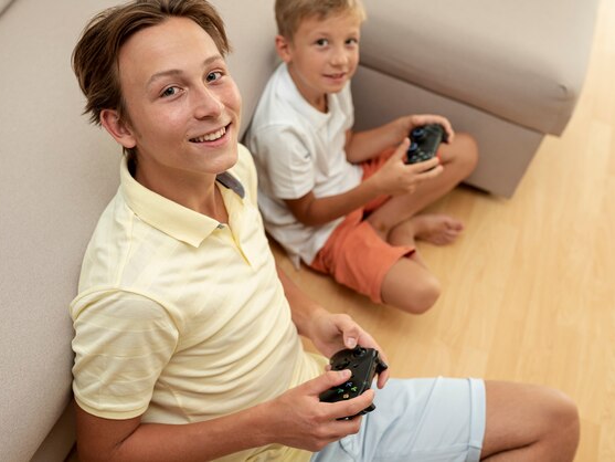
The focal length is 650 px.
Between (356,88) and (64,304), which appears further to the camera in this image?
(356,88)

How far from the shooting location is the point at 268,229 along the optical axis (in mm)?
1538

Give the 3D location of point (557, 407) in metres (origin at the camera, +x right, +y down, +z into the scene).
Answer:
(0.42, 0.29, 1.08)

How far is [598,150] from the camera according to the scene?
6.51 ft

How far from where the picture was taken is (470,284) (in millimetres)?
1626

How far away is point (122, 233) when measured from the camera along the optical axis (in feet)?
2.76

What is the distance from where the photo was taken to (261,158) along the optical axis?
1.37 meters

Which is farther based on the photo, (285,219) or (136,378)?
(285,219)

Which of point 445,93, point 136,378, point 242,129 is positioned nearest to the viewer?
point 136,378

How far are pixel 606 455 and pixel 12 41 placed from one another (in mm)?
1425

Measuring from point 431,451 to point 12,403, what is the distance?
0.62m

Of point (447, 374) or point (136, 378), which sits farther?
point (447, 374)

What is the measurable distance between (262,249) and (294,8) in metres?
0.55

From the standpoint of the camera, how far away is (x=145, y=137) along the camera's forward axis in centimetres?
84

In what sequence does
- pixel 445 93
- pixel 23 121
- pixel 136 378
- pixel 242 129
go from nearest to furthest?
pixel 136 378 < pixel 23 121 < pixel 242 129 < pixel 445 93

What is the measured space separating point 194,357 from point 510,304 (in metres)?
0.96

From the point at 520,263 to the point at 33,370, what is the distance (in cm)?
124

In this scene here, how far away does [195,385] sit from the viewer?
0.91 m

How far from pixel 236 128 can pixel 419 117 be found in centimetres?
73

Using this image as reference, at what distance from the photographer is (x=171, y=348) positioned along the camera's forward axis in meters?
0.83

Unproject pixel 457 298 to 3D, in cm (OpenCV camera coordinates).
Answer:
(37, 17, 159)

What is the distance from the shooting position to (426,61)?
1526 millimetres

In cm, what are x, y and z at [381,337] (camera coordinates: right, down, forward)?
(17, 24, 150)
